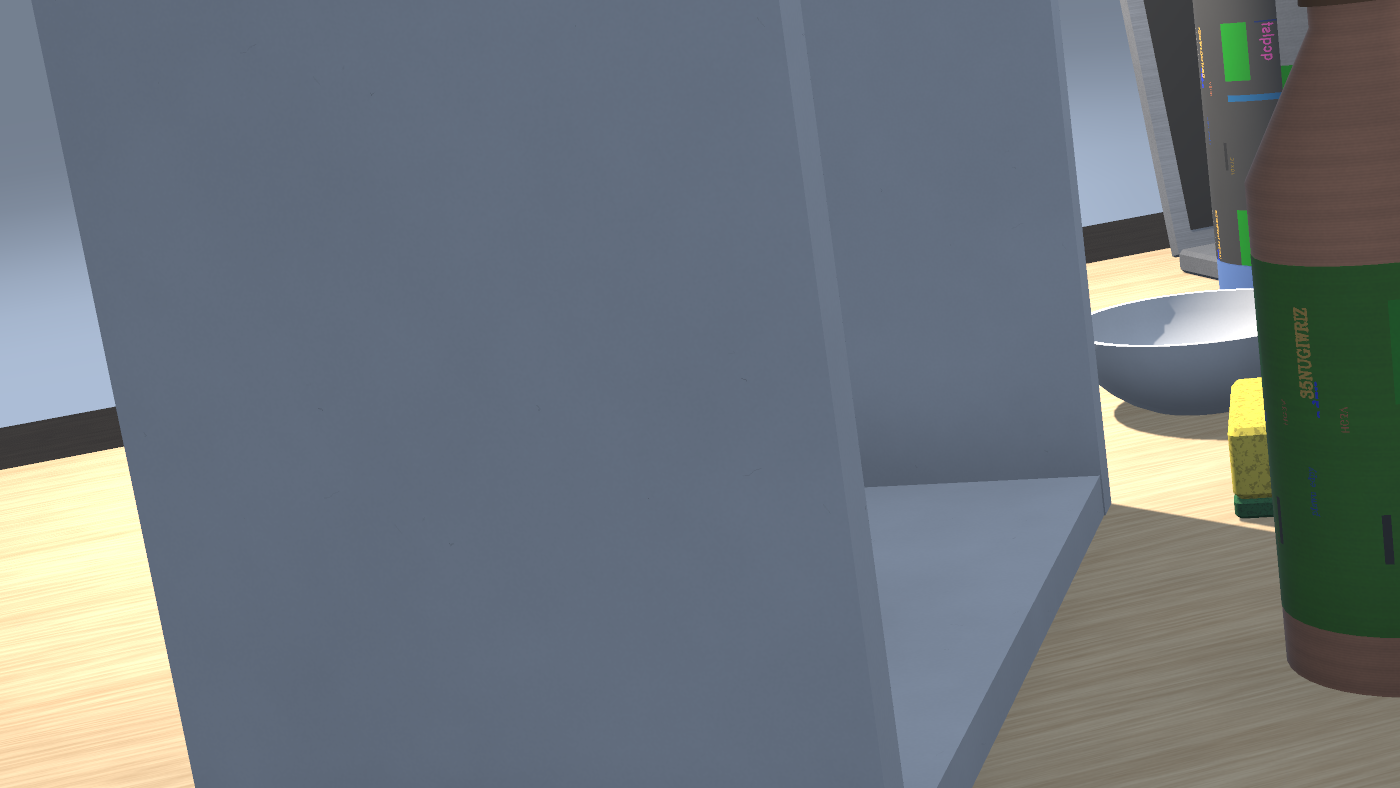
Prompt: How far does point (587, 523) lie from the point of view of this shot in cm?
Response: 41.4

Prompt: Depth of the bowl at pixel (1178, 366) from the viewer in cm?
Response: 74.6

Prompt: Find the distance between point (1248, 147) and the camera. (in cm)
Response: 82.2

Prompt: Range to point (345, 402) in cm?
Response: 42.5

